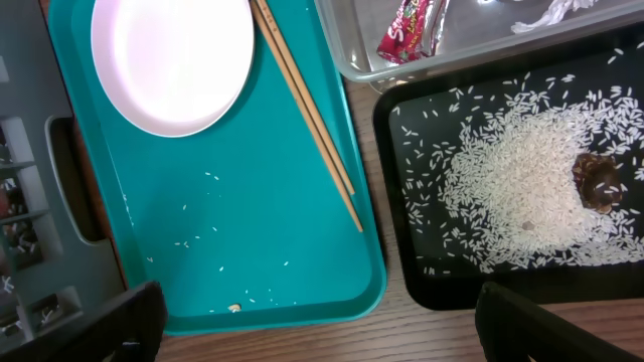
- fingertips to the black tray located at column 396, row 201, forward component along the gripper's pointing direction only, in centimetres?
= 19.2
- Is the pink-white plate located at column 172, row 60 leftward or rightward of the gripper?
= left
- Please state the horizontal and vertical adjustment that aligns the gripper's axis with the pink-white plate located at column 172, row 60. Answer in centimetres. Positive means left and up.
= [15.4, 4.4]
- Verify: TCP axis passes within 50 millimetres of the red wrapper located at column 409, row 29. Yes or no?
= no
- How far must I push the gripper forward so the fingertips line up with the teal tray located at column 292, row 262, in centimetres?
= 19.9
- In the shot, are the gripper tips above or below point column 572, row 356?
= above
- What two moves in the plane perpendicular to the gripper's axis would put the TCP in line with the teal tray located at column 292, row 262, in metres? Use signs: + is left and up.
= [0.029, -0.147]
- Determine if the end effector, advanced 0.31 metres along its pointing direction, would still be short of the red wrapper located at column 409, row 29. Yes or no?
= no
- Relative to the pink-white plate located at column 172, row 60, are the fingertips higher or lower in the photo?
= lower
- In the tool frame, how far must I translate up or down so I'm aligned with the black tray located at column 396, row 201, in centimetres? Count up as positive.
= -7.1
